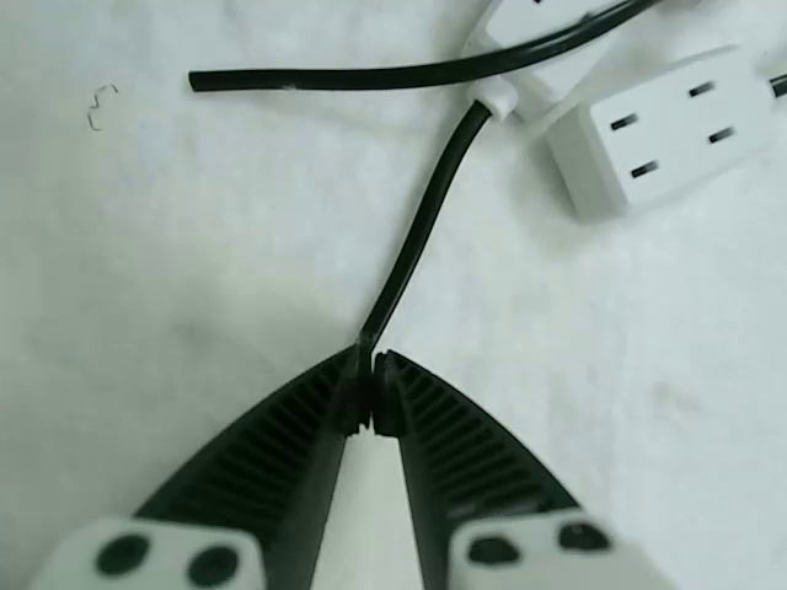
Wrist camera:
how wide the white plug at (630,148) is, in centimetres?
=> My estimate is 2.6 centimetres.
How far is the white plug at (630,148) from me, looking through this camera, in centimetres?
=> Approximately 12.7 centimetres.
